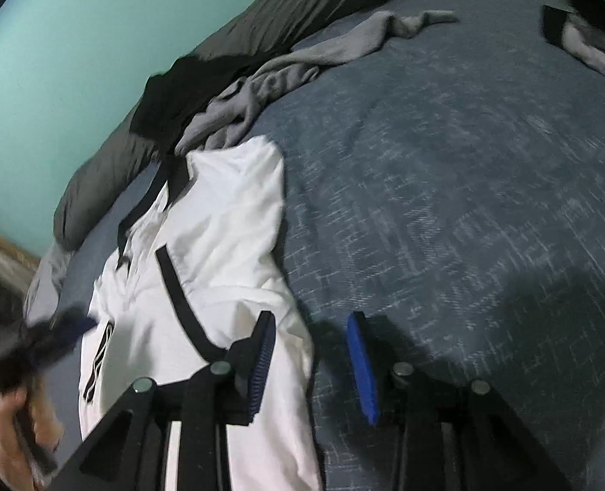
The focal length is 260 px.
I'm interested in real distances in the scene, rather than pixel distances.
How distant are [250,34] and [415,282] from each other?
706mm

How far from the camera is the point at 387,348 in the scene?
3.53 inches

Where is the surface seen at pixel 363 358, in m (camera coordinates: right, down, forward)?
(0.021, 0.040, 0.085)

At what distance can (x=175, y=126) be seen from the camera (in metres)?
0.46

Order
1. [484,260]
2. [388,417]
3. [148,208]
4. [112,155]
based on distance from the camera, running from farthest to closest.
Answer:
1. [112,155]
2. [148,208]
3. [484,260]
4. [388,417]

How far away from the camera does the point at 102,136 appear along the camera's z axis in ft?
2.81

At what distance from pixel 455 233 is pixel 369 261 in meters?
0.05

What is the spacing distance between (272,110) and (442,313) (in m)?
0.36

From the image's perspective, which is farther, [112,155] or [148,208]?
[112,155]

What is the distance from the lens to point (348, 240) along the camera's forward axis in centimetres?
16.6

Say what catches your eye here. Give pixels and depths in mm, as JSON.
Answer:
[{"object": "blue bedspread", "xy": [461, 172], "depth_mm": 137}]

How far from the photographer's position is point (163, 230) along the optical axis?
1.008ft

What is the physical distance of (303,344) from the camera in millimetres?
136

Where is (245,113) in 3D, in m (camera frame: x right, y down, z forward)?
(-0.087, -0.201, 0.362)

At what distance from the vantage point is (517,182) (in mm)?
109

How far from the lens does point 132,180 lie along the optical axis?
730 mm

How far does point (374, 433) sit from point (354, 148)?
7.88 inches

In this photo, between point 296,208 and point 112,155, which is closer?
point 296,208
